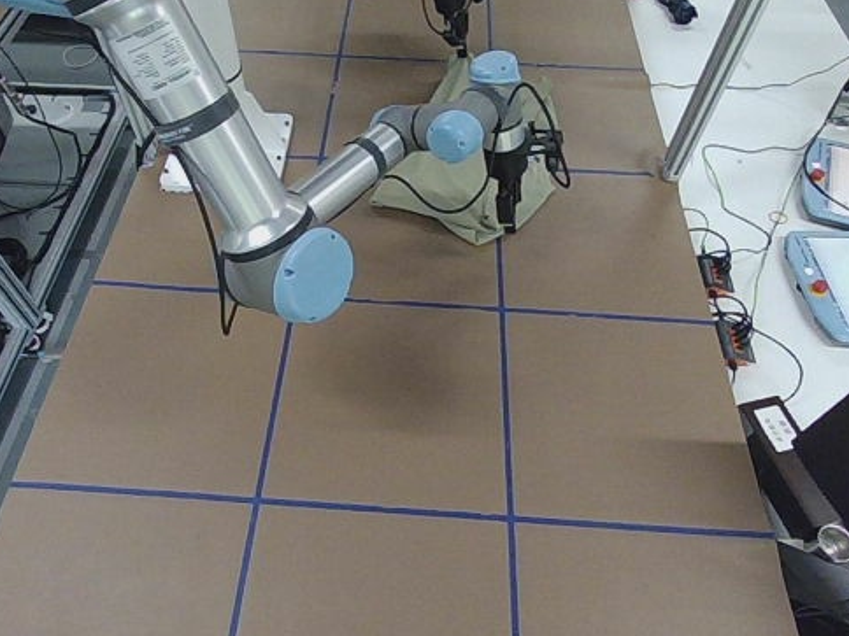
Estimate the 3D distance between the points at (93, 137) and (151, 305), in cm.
168.3
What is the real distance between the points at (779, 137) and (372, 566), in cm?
154.0
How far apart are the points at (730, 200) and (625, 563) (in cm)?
100.1
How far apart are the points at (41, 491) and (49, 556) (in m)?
0.107
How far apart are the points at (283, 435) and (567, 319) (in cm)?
57.0
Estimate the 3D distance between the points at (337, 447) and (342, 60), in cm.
110.3
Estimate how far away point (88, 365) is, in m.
1.163
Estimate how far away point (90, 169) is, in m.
2.497
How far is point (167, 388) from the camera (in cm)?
114.4
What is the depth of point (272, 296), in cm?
76.6
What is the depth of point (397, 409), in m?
1.116
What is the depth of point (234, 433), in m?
1.090
